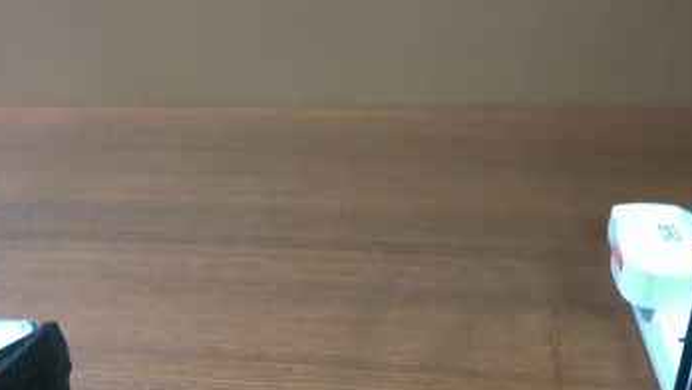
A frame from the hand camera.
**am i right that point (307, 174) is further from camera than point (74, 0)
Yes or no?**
no

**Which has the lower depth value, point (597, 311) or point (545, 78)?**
point (597, 311)

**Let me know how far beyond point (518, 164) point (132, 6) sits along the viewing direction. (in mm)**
90 millimeters

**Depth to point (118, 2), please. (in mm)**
618 millimeters

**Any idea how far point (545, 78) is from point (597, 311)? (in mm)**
295 millimeters

